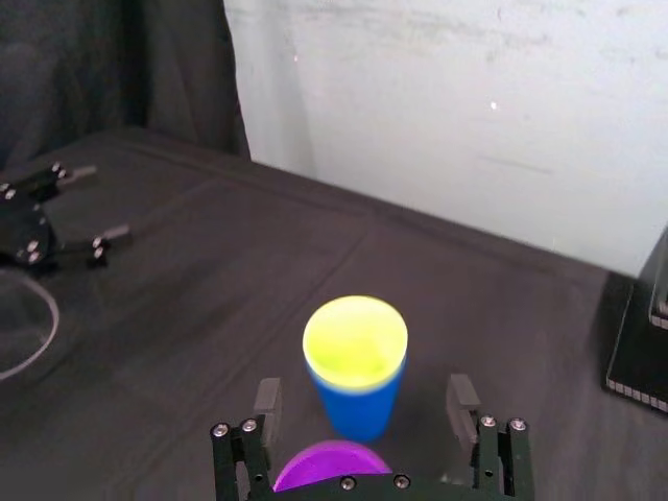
The depth of the surface at column 576, row 233 is 68 cm.
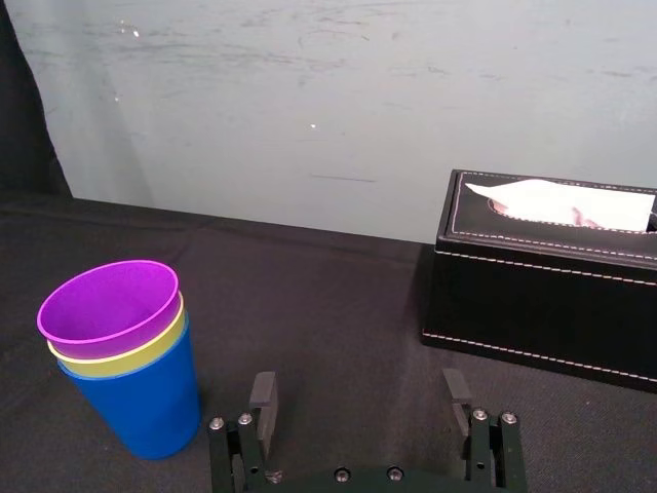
The depth of the surface at column 137, row 87 is 74 cm.
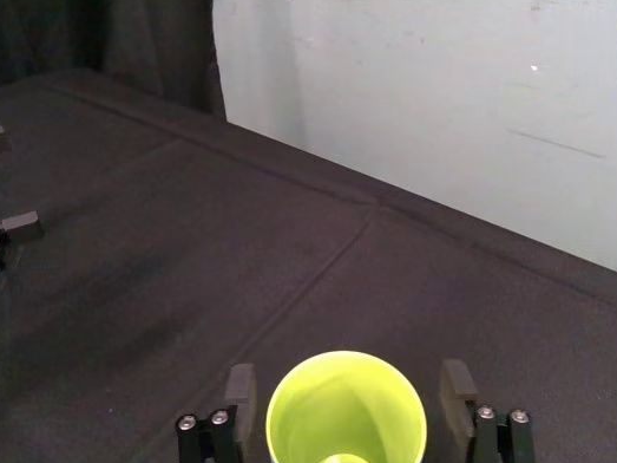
The depth of the surface at column 50, row 422 is 29 cm.
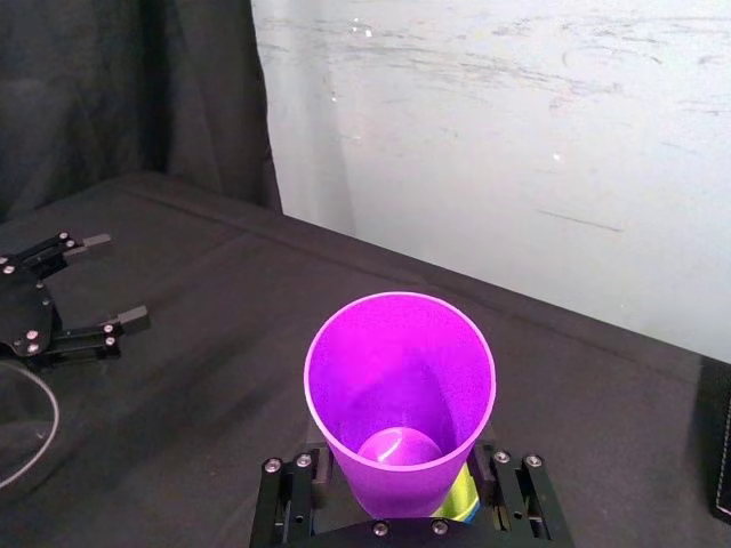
The depth of the surface at column 121, row 436 is 36 cm.
